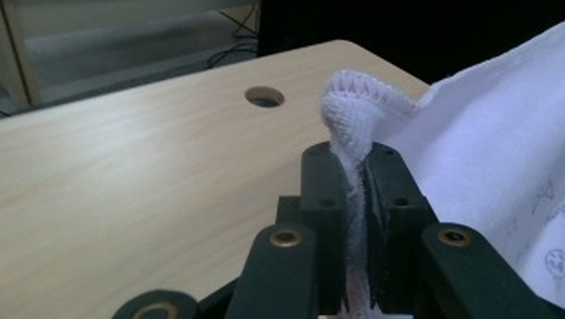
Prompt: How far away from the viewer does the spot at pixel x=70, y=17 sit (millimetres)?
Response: 1343 mm

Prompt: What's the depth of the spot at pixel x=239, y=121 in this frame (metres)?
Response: 0.449 m

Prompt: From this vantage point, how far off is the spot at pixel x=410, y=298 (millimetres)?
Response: 78 mm

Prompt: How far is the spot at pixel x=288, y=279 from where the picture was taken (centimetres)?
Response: 6.1 cm

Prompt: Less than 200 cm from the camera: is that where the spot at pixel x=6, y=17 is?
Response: yes

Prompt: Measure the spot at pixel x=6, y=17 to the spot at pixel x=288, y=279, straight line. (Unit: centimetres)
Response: 148.2 cm

